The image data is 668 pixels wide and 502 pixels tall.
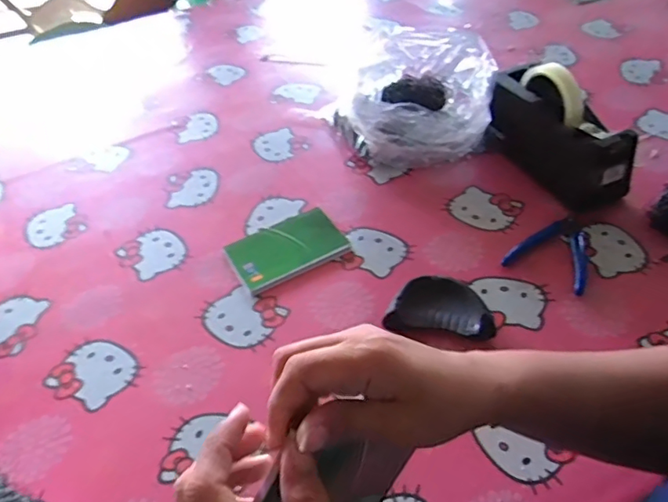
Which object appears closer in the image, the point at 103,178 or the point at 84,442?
the point at 84,442

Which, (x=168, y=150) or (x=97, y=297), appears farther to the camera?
(x=168, y=150)

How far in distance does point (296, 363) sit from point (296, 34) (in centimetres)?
98.5

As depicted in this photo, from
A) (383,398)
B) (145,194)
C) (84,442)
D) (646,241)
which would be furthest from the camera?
(145,194)

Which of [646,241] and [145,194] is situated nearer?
[646,241]

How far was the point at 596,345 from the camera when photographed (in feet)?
1.757

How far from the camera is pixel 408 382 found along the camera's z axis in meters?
0.270

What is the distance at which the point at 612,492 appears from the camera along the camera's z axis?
0.431m

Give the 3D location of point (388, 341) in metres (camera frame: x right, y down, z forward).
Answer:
(0.027, 0.045, 0.275)

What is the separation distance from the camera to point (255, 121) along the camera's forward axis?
85.7 centimetres

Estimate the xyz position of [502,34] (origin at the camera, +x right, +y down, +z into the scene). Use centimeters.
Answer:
(30.1, -38.7, 99.3)

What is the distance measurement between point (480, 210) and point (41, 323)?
0.517 meters

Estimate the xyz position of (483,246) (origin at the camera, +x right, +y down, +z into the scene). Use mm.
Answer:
(171, -5, 637)

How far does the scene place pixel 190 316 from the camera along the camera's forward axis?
1.952ft

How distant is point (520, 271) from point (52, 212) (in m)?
0.592

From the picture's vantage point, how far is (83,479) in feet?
1.569

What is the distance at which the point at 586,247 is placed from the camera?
618 millimetres

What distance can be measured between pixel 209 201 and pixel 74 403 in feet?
0.988

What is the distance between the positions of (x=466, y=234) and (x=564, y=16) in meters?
0.629

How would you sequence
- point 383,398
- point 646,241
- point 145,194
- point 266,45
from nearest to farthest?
point 383,398
point 646,241
point 145,194
point 266,45

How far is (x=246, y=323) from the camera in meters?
0.583

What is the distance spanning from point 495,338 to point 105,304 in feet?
1.377

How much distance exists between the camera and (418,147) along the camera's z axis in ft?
2.290
